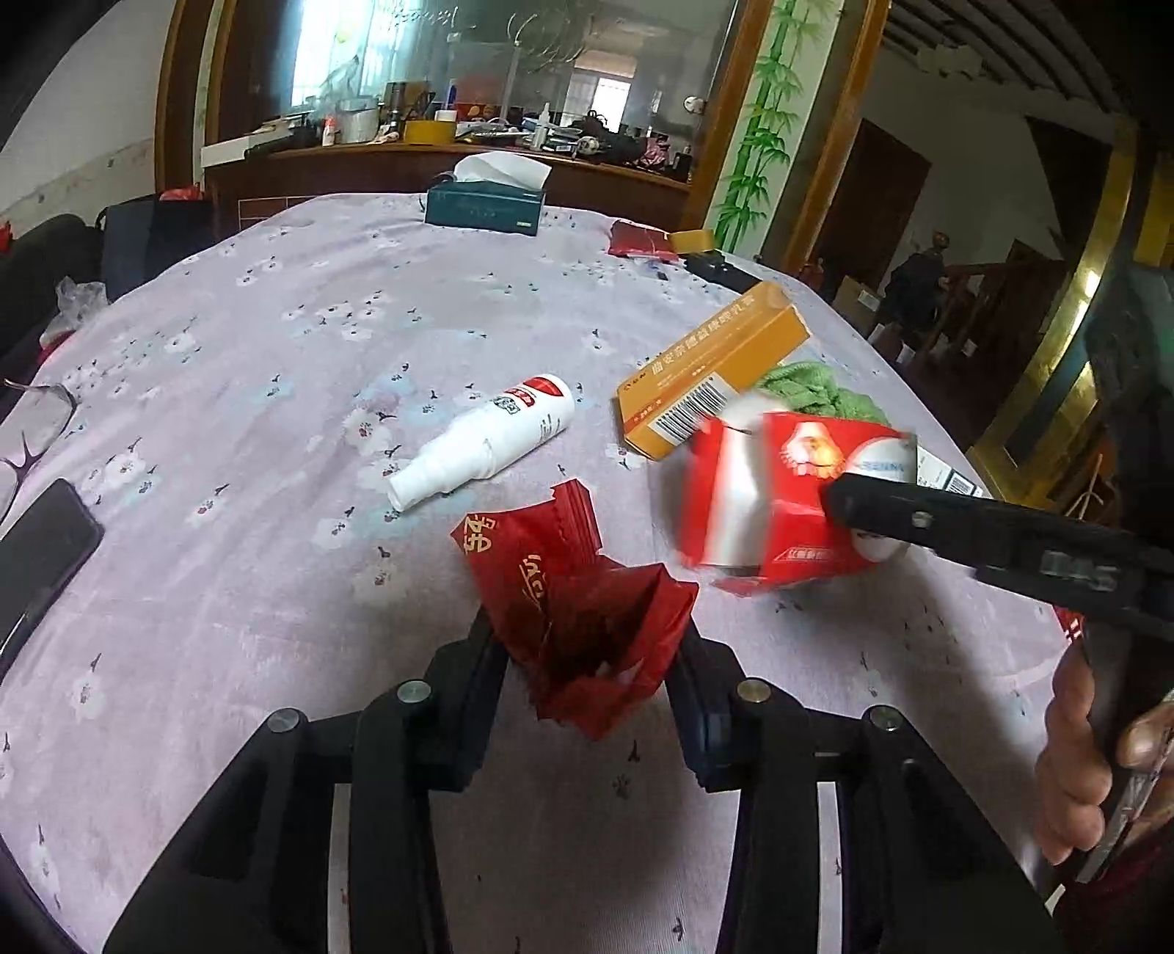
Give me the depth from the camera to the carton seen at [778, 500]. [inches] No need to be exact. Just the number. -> 6
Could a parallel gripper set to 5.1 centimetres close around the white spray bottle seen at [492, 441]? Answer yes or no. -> yes
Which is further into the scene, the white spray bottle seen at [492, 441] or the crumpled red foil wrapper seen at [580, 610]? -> white spray bottle
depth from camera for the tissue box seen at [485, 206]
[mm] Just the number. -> 466
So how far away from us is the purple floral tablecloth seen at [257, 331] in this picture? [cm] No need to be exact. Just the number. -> 25
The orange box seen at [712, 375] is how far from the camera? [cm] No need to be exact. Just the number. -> 20
